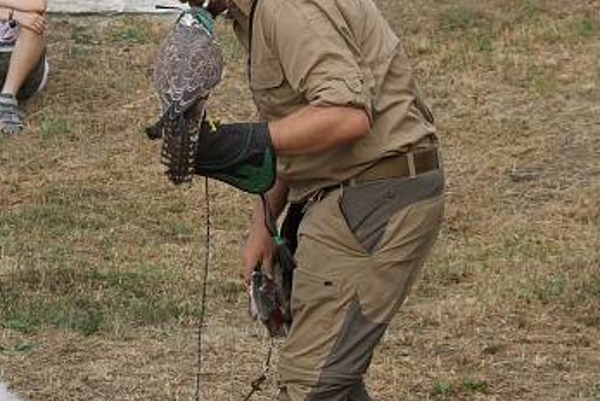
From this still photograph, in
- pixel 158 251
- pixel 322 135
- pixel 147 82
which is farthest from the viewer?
pixel 147 82

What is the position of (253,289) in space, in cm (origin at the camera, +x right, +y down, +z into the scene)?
(-16, 30, 634)

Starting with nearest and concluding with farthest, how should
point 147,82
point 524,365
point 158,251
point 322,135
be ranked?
1. point 322,135
2. point 524,365
3. point 158,251
4. point 147,82

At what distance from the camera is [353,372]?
5909mm

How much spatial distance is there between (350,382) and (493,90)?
7.11 metres

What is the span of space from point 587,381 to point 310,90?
12.0 ft

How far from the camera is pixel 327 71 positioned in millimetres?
5612

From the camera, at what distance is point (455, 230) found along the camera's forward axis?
1119cm

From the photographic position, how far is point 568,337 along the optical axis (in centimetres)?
944

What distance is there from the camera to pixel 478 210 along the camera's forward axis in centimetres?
1141

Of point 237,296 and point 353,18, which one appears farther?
point 237,296

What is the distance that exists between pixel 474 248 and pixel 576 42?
2841 millimetres

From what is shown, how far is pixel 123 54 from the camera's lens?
13.6 meters

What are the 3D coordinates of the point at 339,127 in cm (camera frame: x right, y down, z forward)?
(12, -22, 560)

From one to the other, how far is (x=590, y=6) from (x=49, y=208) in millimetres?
4381

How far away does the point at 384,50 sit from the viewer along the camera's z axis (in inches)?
232

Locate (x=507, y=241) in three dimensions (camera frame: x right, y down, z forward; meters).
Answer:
(1.18, 0.23, 10.88)

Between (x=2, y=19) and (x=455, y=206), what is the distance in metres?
3.38

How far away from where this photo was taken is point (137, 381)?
339 inches

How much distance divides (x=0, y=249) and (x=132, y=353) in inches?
74.6

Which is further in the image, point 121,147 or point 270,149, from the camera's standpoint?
point 121,147

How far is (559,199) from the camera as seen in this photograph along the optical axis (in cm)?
1143

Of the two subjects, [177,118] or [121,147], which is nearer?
[177,118]
